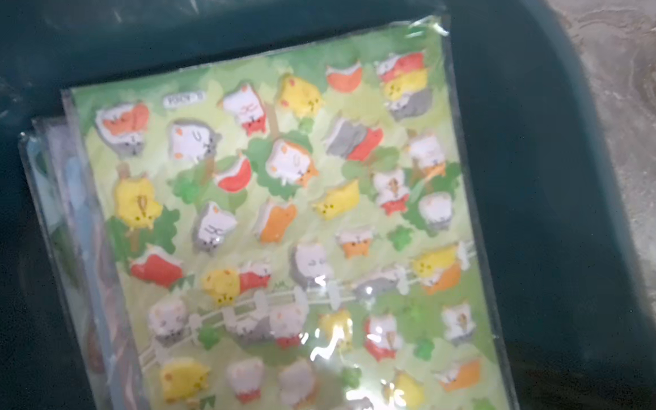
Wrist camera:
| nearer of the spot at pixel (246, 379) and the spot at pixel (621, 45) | the spot at pixel (246, 379) |
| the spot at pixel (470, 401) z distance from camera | 11 cm |
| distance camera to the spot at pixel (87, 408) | 12 cm |
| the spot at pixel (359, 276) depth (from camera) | 10 cm |
